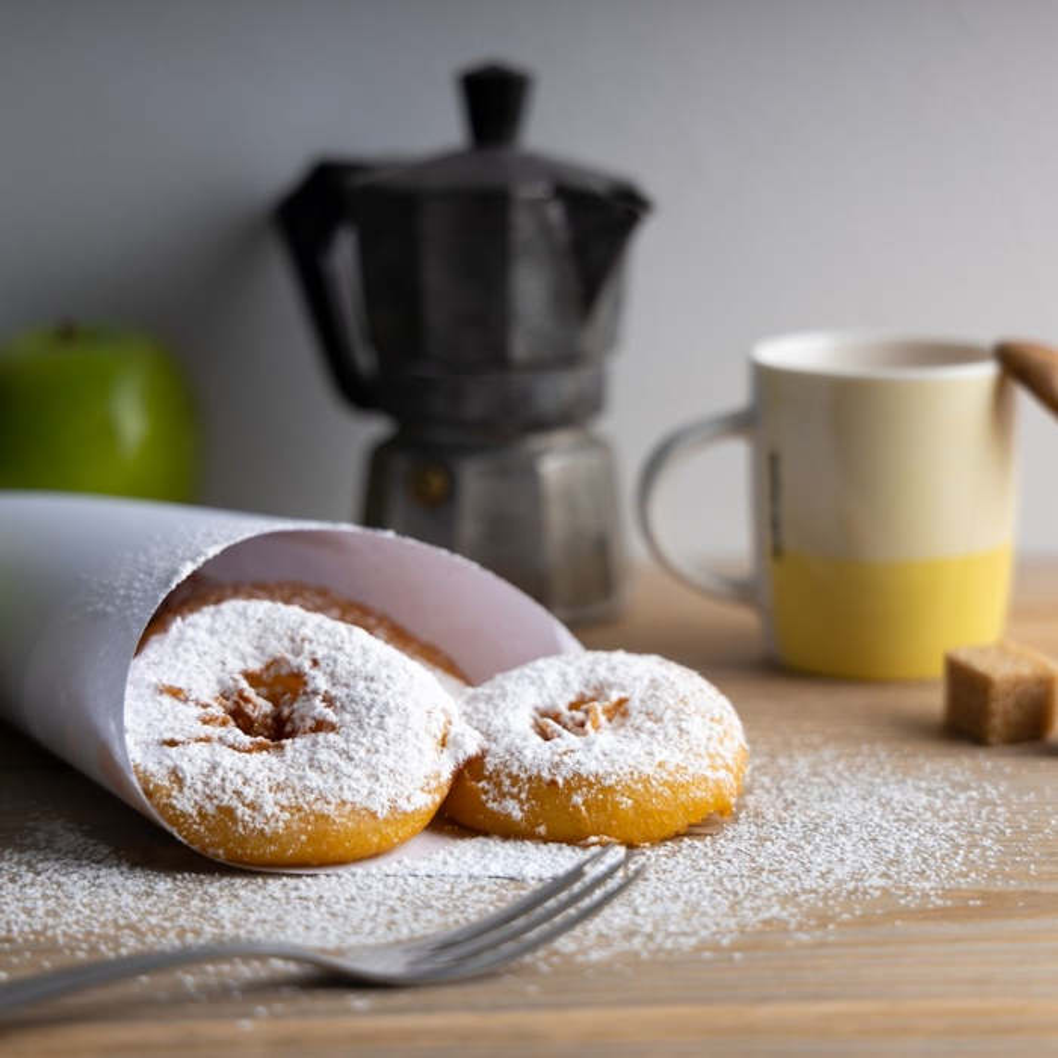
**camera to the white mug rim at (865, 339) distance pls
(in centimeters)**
77.1

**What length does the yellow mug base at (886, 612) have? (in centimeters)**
7.1

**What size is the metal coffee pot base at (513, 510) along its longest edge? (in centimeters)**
8.7

